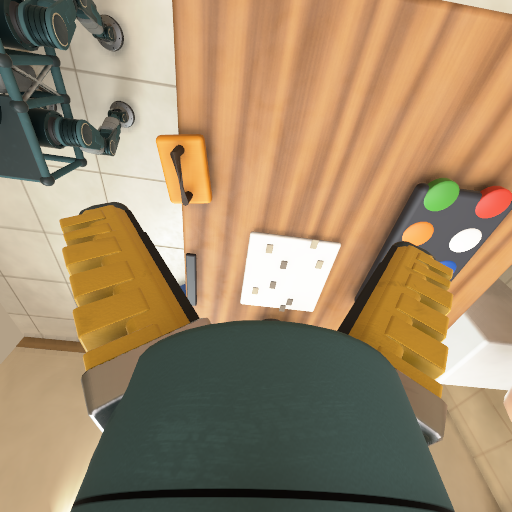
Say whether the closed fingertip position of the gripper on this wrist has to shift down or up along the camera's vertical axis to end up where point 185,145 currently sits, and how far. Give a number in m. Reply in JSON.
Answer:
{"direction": "up", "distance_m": 0.133}

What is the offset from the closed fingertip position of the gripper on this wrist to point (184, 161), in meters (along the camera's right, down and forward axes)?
(-0.094, -0.118, 0.203)

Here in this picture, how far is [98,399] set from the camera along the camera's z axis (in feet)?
0.152

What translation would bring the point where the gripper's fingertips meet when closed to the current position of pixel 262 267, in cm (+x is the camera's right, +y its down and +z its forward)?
(0.9, 2.3, 32.1)

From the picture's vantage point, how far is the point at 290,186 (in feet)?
1.171

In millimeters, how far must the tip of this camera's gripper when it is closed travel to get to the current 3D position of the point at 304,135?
254

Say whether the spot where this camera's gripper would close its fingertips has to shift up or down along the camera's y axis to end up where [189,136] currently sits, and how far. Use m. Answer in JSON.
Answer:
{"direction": "up", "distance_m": 0.143}

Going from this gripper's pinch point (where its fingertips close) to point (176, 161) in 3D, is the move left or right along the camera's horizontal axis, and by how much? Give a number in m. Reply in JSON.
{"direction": "left", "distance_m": 0.097}

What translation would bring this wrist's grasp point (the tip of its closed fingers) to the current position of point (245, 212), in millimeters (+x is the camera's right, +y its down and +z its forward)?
(-19, -63, 265)

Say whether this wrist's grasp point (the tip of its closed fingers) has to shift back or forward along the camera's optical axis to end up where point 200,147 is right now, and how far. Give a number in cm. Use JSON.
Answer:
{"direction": "forward", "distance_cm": 19.3}

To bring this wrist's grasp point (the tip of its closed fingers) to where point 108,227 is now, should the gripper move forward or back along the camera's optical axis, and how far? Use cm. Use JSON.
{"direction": "back", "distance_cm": 3.1}

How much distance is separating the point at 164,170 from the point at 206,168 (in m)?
0.055

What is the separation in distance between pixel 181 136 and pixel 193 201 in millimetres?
84

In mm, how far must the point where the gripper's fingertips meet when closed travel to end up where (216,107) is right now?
257

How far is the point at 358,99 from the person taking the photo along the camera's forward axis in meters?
0.292

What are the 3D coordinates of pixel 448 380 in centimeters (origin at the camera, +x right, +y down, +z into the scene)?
(88.3, 57.1, 115.1)

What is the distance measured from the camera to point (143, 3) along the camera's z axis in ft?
2.790

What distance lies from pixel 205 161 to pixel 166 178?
59mm

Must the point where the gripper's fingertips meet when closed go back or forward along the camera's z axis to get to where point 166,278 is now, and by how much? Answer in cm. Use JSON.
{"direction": "back", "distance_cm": 4.1}

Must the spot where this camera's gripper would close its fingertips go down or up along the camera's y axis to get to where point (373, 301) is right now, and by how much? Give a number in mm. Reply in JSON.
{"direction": "down", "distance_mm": 18}
